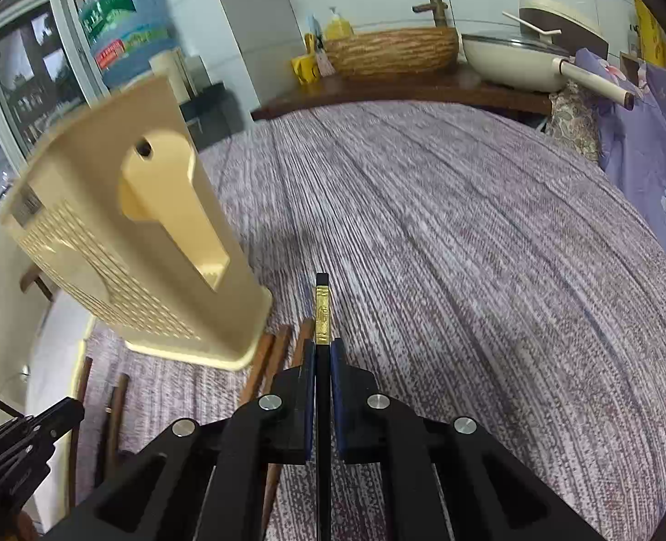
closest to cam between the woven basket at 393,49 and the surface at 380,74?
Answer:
Should be the woven basket at 393,49.
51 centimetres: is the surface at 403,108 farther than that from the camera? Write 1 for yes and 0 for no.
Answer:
0
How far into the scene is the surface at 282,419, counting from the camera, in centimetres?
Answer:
I'd say 6.8 centimetres.
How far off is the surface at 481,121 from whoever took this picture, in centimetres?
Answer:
About 32.2 centimetres.
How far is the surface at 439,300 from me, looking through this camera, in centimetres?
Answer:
Roughly 15.7 centimetres.
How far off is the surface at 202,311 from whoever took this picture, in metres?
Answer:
The surface at 202,311 sits about 0.121 metres away.
